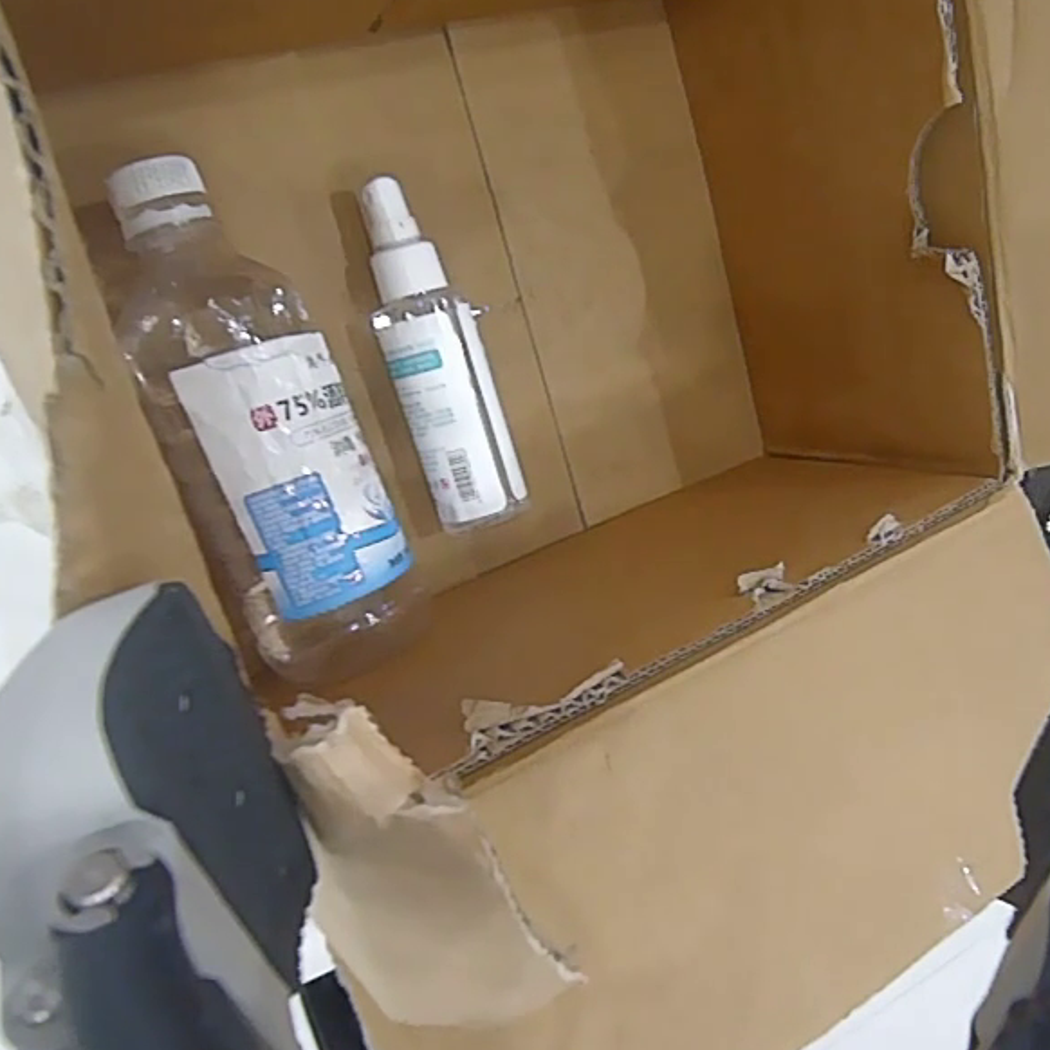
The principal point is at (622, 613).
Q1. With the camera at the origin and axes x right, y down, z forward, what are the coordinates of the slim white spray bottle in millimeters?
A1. (-78, -94, 333)

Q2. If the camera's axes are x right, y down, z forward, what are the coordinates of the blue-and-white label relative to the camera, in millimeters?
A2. (-118, -48, 283)

